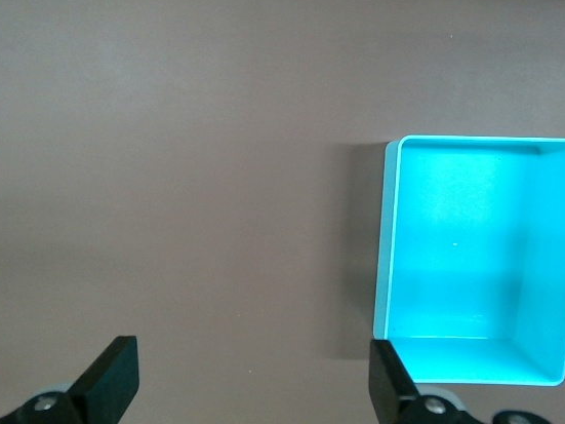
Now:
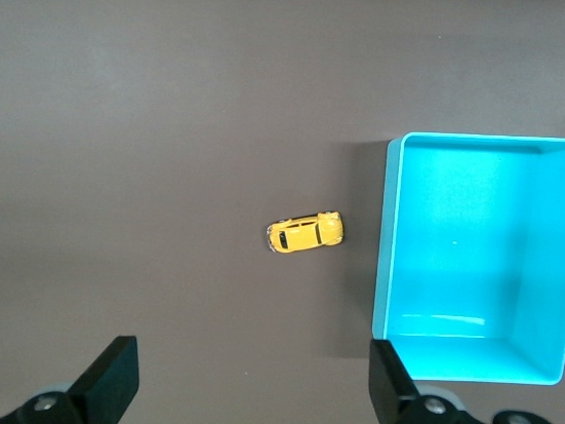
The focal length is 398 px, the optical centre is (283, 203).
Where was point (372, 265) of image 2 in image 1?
[377, 264]
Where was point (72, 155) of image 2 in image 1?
[75, 147]
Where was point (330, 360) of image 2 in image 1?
[332, 359]
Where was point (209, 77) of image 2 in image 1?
[216, 71]
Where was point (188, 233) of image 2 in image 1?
[191, 229]
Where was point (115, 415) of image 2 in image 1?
on the gripper
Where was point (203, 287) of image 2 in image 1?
[206, 284]
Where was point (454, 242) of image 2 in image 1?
[459, 243]
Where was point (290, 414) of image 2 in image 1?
[291, 411]
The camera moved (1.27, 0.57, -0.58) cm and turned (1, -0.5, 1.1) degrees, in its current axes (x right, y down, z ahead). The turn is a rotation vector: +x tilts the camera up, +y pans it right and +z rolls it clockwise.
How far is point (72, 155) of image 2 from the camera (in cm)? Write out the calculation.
In image 1: (75, 147)
Lens distortion: small
With the camera's turn undone = (75, 147) rotated by (-1, 0.5, -1.1) degrees = (79, 158)
Parallax in x = 79 - 72 = 7 px, too small to triangulate
Estimated depth: about 57.6 cm
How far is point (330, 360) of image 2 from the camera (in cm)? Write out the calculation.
In image 1: (332, 359)
Lens distortion: small
With the camera's turn undone = (332, 359) rotated by (-1, 0.5, -1.1) degrees = (339, 366)
Parallax in x = 339 - 330 = 9 px, too small to triangulate
Estimated depth: about 62.6 cm
